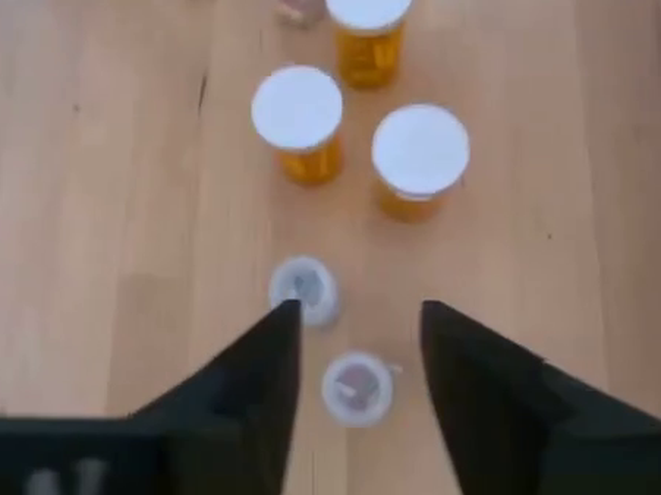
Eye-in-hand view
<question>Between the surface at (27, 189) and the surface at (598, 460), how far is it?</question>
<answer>Close to 354 mm.</answer>
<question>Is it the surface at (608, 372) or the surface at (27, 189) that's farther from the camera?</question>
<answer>Looks like the surface at (27, 189).</answer>
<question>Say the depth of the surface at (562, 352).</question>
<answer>264 mm, roughly.</answer>
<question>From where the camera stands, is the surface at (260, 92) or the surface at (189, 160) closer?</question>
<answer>The surface at (260, 92) is closest.</answer>
